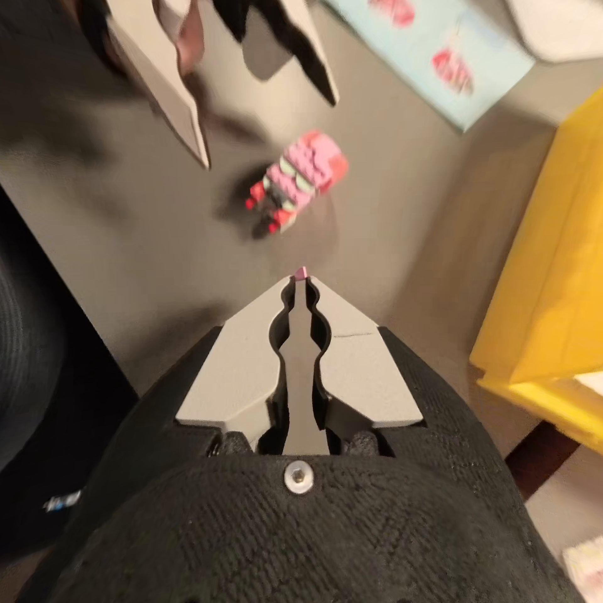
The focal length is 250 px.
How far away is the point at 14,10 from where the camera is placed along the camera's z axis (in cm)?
21.1

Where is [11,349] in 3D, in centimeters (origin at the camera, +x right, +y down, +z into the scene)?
(-23.4, 3.9, 20.4)

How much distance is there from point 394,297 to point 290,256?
92mm

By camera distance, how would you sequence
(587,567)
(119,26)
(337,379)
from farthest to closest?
(587,567) > (119,26) > (337,379)

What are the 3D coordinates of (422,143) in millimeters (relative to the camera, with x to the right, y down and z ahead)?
(112, -147, 235)

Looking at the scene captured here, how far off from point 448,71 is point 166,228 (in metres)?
0.307

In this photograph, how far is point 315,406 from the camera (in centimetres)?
17.7

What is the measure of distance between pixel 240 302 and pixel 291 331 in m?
0.045

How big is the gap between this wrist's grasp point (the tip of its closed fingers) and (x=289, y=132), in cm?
15.2

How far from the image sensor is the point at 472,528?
4.3cm

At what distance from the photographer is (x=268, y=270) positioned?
7.93 inches

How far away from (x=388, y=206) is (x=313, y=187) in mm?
83

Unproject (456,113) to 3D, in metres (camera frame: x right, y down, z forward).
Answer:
(0.149, -0.181, 0.243)

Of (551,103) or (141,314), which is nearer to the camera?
(141,314)

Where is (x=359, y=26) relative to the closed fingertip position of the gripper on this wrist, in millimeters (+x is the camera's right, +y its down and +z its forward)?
(57, -252, 91)

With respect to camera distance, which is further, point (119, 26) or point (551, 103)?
point (551, 103)

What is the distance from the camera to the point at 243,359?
8.2cm

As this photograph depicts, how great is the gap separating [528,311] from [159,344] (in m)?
0.253

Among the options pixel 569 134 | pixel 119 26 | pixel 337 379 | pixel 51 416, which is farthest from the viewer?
pixel 51 416

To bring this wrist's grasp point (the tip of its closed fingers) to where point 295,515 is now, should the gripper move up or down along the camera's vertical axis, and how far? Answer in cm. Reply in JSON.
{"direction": "down", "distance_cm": 5.2}

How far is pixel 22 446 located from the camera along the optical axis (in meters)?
0.238

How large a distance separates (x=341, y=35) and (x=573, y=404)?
13.84 inches

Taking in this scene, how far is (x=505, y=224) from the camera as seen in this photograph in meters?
0.231

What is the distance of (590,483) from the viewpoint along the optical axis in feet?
0.630

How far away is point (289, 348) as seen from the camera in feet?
0.636

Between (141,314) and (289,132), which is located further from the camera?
(289,132)

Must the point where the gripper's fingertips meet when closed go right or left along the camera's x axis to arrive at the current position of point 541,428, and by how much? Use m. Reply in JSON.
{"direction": "right", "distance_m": 0.193}
